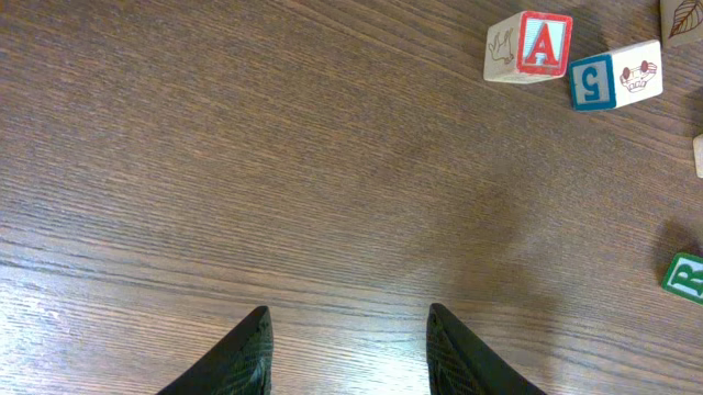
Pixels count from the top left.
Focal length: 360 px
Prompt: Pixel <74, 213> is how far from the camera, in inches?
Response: From the lens, pixel <74, 213> is about 7.2 inches away.

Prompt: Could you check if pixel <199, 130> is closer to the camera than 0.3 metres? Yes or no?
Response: Yes.

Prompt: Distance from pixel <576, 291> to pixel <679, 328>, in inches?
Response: Measured in 3D, the distance from pixel <679, 328> to pixel <576, 291> is 4.2 inches.

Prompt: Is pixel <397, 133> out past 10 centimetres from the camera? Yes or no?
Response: Yes.

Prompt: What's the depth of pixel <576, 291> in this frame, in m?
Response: Looking through the camera, pixel <576, 291> is about 0.250 metres away.

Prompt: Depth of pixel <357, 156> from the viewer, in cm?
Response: In this image, the depth of pixel <357, 156> is roughly 20.5 centimetres.

